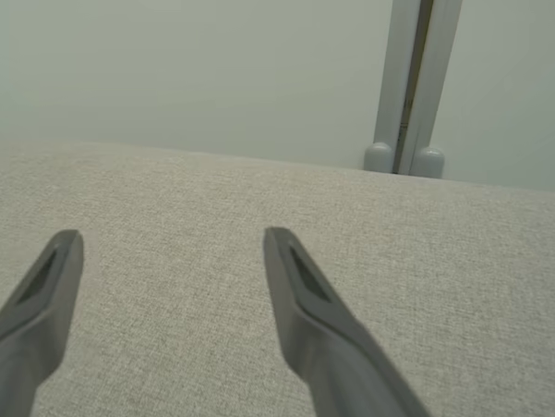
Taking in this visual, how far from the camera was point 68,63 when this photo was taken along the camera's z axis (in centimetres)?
81.8

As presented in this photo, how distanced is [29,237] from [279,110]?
21.87 inches

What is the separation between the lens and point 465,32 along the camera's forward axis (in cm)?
67.7

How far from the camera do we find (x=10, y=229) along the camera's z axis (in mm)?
302

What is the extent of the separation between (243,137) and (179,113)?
0.412 feet

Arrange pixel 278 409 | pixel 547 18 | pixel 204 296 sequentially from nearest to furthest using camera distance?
pixel 278 409 < pixel 204 296 < pixel 547 18

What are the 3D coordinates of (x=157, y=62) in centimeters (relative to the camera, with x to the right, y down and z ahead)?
(-20.8, -25.9, 78.6)

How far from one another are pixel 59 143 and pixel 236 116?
390 mm

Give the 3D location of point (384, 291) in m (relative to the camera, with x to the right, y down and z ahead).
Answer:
(0.056, 0.045, 0.271)

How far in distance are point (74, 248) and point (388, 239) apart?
249 millimetres

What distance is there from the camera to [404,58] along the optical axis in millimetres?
715

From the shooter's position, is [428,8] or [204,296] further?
[428,8]

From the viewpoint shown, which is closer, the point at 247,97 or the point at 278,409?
the point at 278,409

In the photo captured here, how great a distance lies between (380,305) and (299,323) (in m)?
0.18

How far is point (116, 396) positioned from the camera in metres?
0.20

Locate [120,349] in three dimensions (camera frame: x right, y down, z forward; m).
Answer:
(-0.078, 0.072, 0.220)

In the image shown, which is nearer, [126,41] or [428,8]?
[428,8]

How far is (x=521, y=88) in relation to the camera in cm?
69.7

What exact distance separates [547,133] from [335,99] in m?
0.28

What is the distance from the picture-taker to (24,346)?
7.0 centimetres

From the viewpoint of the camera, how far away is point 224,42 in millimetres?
748

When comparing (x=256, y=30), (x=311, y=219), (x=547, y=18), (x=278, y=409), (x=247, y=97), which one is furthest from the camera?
(x=247, y=97)

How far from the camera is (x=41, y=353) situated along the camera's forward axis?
0.07 m
